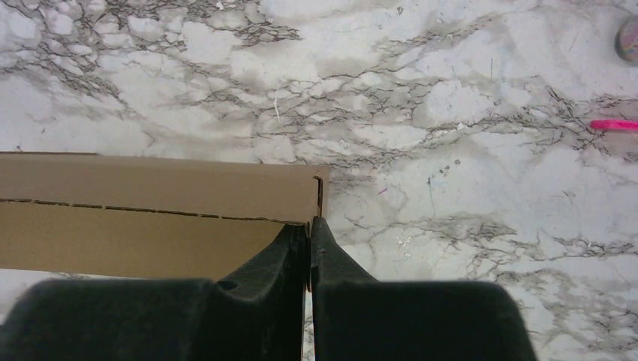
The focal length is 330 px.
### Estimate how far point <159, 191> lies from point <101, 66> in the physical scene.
about 25.4 centimeters

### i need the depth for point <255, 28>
about 33.6 centimeters

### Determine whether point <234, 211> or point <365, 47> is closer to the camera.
point <234, 211>

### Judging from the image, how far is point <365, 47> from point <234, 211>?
about 24.7 centimeters

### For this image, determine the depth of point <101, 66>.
about 34.8 centimeters

